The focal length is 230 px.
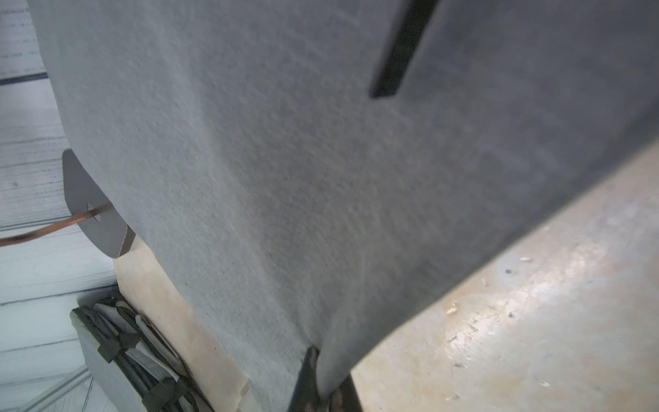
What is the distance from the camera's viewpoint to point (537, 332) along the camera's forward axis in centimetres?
11.9

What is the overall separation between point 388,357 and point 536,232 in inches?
5.13

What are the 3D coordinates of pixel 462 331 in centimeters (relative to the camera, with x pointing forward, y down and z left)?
(14.0, 6.6, -8.3)

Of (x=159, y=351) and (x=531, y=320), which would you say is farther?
(x=159, y=351)

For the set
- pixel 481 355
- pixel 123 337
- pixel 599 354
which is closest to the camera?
pixel 599 354

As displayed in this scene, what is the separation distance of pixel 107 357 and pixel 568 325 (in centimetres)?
63.8

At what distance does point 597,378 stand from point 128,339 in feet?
2.06

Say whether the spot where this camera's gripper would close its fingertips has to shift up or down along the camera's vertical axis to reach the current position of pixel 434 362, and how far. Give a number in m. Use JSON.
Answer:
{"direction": "down", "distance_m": 0.044}

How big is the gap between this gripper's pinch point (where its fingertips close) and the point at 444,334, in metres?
0.09

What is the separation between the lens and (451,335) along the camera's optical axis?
0.14 metres

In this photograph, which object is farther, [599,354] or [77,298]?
[77,298]

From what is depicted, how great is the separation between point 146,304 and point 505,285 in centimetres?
56.1

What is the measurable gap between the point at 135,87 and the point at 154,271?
0.34 metres

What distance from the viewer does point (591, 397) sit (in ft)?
0.38

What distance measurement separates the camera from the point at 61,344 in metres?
0.51

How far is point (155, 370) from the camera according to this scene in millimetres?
434

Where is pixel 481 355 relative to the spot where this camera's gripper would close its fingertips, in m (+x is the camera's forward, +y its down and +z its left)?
(0.044, 0.028, -0.093)

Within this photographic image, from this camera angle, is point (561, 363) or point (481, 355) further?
point (481, 355)

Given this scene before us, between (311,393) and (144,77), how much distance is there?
0.496 ft

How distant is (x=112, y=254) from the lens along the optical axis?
0.40 metres

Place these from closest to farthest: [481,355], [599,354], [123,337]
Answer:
[599,354] < [481,355] < [123,337]

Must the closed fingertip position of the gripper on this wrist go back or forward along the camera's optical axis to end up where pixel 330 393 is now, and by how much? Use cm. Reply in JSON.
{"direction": "back", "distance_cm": 2.4}

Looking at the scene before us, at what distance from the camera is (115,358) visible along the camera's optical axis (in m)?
0.43

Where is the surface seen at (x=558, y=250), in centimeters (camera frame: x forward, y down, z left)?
(10.3, 1.5, -10.4)

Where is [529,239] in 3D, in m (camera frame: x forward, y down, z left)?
(0.107, 0.010, -0.094)

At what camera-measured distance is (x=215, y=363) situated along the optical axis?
1.240 feet

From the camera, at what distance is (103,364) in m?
0.47
